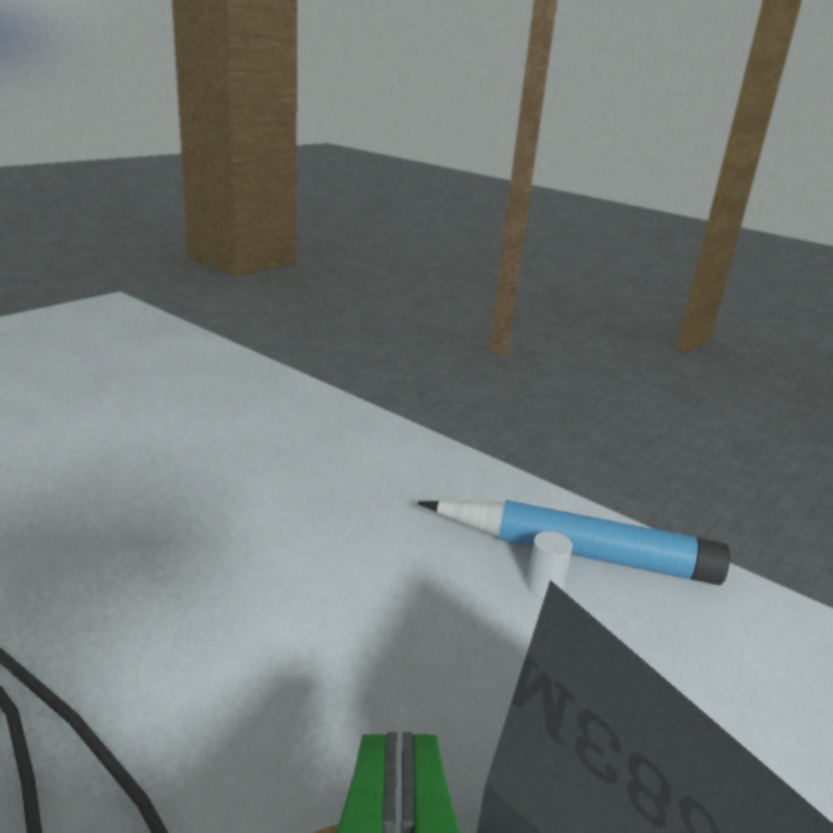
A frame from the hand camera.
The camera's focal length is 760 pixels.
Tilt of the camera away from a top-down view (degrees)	63
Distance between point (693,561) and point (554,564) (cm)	7
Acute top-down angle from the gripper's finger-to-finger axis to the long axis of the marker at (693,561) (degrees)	14
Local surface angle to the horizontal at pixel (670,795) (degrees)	32
